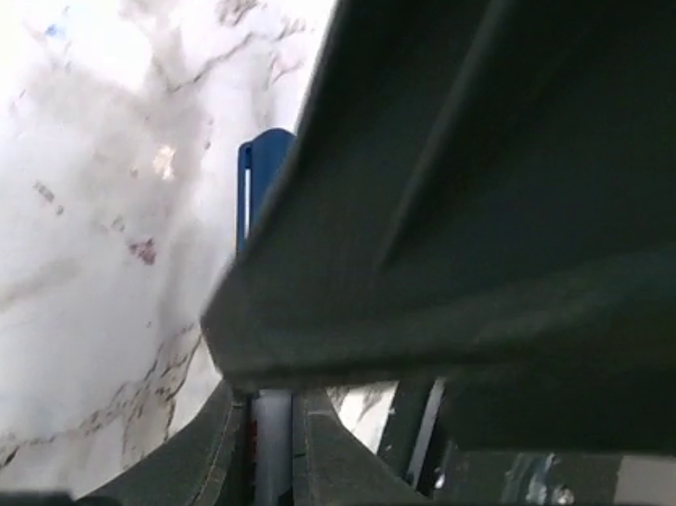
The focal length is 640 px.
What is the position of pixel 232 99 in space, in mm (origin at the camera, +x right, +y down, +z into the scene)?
(-34, -49, 206)

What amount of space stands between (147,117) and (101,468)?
102 millimetres

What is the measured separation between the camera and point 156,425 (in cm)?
17.8

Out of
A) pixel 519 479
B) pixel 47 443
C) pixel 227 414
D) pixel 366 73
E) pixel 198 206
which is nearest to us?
pixel 366 73

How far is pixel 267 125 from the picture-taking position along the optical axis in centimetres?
21.4

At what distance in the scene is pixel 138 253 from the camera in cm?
18.1

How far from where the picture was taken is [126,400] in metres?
0.173

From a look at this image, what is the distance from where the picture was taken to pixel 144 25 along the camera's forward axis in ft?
0.625

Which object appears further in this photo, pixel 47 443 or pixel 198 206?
pixel 198 206

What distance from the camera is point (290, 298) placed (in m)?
0.073

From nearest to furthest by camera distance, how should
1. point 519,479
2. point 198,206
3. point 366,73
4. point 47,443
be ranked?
point 366,73
point 47,443
point 198,206
point 519,479

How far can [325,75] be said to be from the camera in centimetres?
7.5

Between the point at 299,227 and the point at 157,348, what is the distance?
119 mm

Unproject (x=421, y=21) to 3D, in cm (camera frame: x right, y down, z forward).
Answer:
(0.9, -2.5, 7.1)

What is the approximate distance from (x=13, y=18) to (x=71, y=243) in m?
0.061

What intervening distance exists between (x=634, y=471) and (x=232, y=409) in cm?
28.9

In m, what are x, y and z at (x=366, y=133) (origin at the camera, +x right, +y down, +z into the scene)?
(0.003, -0.013, 0.072)

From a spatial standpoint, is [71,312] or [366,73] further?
[71,312]

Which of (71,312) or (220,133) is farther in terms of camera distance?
(220,133)

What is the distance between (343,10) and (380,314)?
0.035 metres

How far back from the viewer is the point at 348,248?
0.224ft

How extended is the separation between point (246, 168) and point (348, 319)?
100 millimetres

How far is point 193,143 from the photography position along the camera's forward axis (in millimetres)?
196
